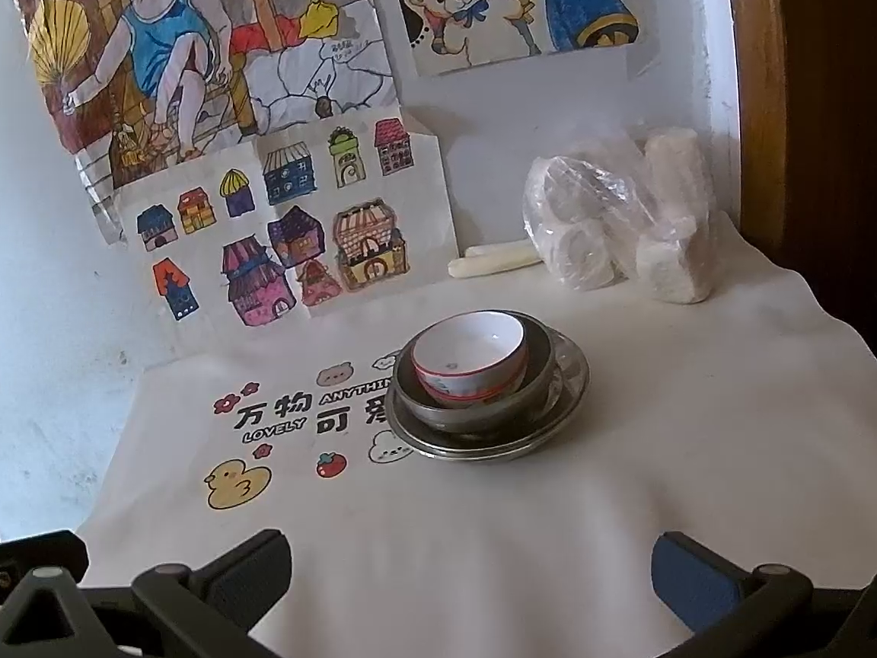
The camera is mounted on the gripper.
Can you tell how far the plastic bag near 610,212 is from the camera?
53.5cm
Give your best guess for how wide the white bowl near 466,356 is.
8.4cm
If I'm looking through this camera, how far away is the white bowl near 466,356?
43.0cm
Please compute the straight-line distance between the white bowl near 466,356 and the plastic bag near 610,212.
23.7cm
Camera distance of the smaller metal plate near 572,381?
43.3cm
